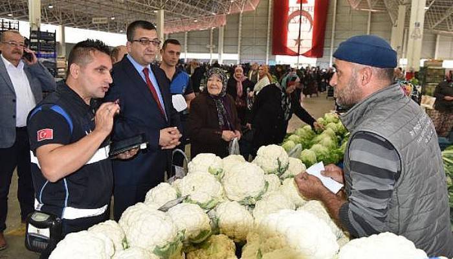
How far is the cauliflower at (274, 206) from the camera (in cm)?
163.4
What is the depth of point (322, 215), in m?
1.537
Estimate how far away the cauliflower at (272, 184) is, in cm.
188.2
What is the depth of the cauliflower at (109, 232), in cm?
131.1
